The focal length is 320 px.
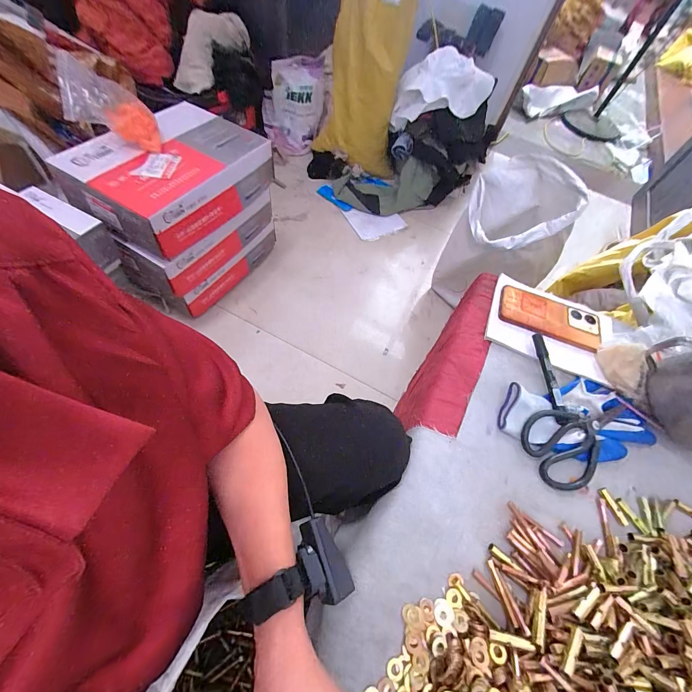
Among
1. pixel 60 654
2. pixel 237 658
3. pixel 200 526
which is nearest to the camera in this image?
pixel 60 654

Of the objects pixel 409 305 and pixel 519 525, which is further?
pixel 409 305

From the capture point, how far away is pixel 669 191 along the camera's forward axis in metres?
1.330

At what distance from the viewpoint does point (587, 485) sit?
408 millimetres

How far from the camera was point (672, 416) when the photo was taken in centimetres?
41.2

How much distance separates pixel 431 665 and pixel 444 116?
142.0 centimetres

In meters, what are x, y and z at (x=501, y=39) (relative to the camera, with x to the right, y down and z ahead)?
(0.608, -1.196, 1.254)

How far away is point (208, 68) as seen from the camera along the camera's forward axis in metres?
0.891

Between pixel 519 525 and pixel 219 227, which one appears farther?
pixel 219 227

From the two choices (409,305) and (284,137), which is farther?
(284,137)

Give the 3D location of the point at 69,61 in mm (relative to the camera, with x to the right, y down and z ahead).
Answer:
(-490, -504, 570)

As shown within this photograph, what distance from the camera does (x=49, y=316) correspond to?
15.2 centimetres

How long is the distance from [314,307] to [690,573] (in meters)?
0.924

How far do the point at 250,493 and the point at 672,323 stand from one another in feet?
2.124

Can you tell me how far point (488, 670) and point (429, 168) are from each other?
141.7 cm

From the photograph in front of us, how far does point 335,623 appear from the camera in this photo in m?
0.320

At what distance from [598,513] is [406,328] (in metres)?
0.706

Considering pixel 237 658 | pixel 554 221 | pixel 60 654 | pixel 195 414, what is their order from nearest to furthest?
pixel 60 654 → pixel 195 414 → pixel 237 658 → pixel 554 221

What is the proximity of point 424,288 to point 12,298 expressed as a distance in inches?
42.90

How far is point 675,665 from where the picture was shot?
0.969 feet

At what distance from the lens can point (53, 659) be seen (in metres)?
0.172

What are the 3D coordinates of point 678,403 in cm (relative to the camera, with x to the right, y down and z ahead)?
(41.9, 7.2, 40.5)

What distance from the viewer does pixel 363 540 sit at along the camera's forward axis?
14.28 inches
